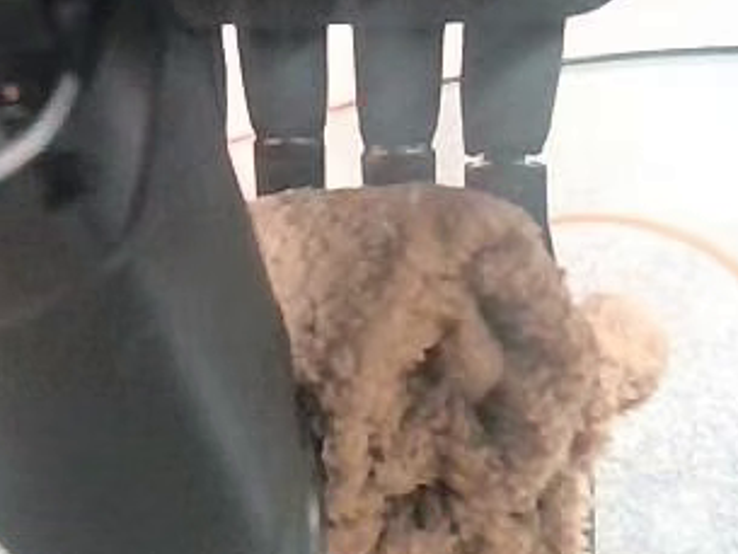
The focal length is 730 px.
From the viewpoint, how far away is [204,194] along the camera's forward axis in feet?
0.195

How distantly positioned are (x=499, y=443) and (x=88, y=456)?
0.157 ft

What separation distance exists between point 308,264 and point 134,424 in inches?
1.51

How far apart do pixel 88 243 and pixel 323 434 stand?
4.1 centimetres

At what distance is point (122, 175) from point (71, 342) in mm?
14

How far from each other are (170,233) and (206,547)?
35 mm

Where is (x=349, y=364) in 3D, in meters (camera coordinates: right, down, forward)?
(-0.002, 0.010, 0.084)

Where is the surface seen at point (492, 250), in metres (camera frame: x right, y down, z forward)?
(0.015, -0.003, 0.092)

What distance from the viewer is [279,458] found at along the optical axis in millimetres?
75

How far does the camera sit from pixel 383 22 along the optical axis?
73 millimetres

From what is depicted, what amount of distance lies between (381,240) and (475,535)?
3.8cm

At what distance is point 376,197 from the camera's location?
0.328 ft

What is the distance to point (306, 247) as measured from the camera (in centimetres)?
9.8

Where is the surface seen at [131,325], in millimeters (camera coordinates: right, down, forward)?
(-19, 4, 56)

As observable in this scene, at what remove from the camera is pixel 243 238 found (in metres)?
0.067

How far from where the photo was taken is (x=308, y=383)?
0.083 m

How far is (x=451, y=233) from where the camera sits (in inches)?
3.64

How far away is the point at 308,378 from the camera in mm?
84
